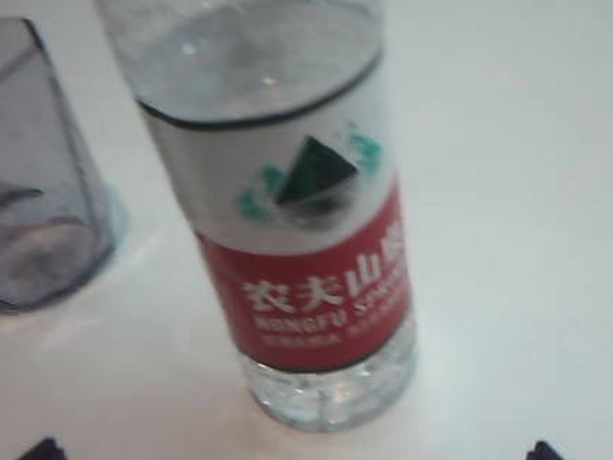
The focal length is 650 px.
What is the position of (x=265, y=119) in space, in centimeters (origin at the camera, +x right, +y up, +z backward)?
(-0.9, 2.3, -13.8)

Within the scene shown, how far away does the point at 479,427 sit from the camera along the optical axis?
0.214m

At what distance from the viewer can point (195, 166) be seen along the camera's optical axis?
0.150 metres

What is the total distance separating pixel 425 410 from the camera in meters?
0.222

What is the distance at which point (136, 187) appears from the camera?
0.351 m

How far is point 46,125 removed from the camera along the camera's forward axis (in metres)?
0.250

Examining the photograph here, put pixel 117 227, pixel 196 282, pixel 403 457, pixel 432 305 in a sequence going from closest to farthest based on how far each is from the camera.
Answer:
pixel 403 457 < pixel 432 305 < pixel 196 282 < pixel 117 227

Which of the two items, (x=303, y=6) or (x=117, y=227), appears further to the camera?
(x=117, y=227)

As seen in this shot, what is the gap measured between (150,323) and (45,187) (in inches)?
2.66

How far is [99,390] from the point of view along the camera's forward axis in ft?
0.833

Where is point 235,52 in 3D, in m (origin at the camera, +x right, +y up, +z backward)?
(-0.014, 0.036, -0.131)

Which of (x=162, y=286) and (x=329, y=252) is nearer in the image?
(x=329, y=252)

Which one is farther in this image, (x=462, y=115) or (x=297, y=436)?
(x=462, y=115)

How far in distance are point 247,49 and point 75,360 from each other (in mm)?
181

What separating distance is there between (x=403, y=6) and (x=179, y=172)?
1.192ft

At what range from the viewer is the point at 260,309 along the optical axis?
179 millimetres

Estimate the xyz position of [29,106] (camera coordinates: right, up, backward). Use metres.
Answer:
(-0.099, 0.044, -0.242)

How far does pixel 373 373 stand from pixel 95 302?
0.141 m

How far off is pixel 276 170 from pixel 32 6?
20.95 inches

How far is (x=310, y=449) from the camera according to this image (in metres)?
0.220

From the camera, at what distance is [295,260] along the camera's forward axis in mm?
163

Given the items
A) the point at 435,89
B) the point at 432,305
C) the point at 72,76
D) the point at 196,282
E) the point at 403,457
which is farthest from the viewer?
the point at 72,76
